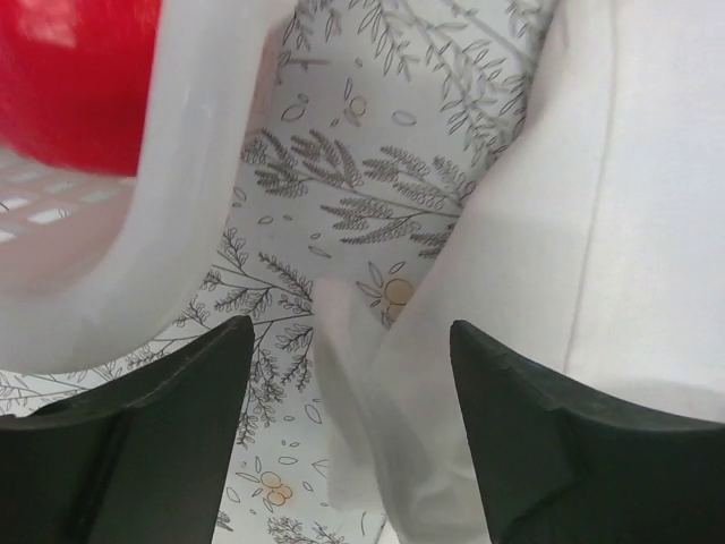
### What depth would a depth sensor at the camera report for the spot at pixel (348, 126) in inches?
6.1 inches

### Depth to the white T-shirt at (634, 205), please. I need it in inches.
5.6 inches

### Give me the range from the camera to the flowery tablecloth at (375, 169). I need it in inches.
6.2 inches

